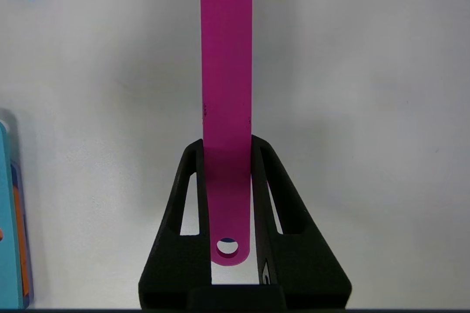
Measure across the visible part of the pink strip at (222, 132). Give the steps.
Real span ≈ 1.9 cm
Opposite edges: (203, 132), (250, 132)
Apparent span = 250 − 203 = 47 px
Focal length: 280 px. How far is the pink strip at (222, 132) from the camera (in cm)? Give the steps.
Distance = focal length × real span ÷ apparent span = 280 × 1.9 ÷ 47 = 11.3 cm
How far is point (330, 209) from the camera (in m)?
0.153
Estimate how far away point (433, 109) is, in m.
0.147
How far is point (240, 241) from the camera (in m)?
0.130
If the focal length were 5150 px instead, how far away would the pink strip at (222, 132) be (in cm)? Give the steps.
Distance = focal length × real span ÷ apparent span = 5150 × 1.9 ÷ 47 = 208.2 cm
